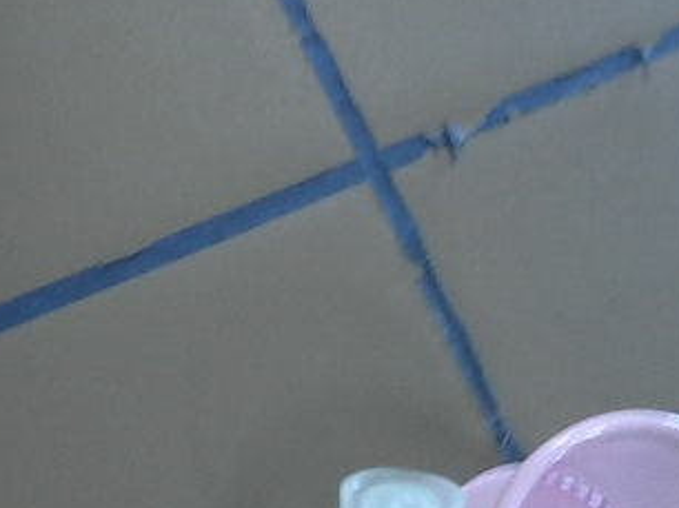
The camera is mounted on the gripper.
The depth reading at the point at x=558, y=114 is 42 cm.
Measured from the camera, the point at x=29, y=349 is 36 cm away.
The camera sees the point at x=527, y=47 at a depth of 42 cm.
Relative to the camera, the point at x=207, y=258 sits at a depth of 38 cm.
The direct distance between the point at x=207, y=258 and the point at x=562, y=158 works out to 15 cm.
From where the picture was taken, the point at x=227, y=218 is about 38 cm away.
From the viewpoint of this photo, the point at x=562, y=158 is 41 cm away.
